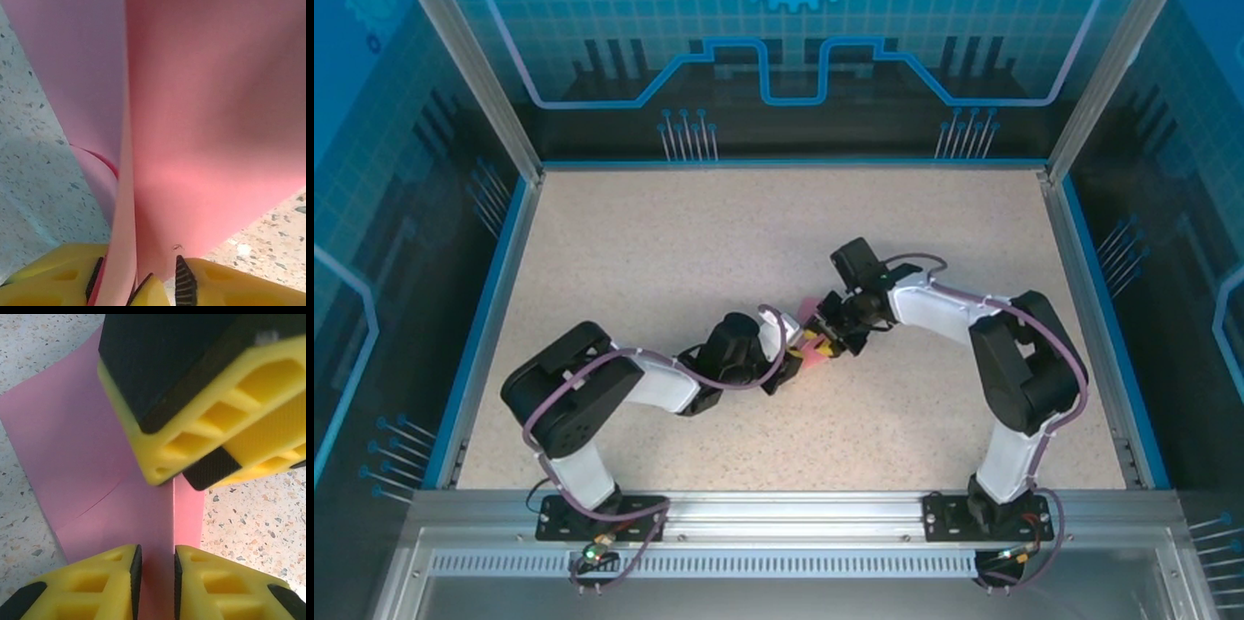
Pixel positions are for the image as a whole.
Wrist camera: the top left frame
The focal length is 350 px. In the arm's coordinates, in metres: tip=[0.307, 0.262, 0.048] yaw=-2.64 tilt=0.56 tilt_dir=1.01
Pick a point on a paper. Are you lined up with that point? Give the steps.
Paper: pixel (233, 60)
Going straight down, the gripper lands at: (188, 191)
Gap right in the picture ≈ 0.006 m
Gap up in the picture ≈ 0.047 m
Picture right, in the arm's axes = (cos(yaw), sin(yaw)) = (cos(-2.64), sin(-2.64)) = (-0.877, -0.481)
Picture up, in the arm's axes = (-sin(yaw), cos(yaw)) = (0.481, -0.877)
Move = gap right × picture right + gap up × picture up = 0.006 × (-0.877, -0.481) + 0.047 × (0.481, -0.877) = (0.017, -0.044) m
New position = tip + move = (0.307, 0.262) + (0.017, -0.044) = (0.324, 0.218) m
Distance to move = √(0.017² + (-0.044)²) = 0.047 m
Lined up (within 0.02 m)? 0.047 ≥ 0.02, so no
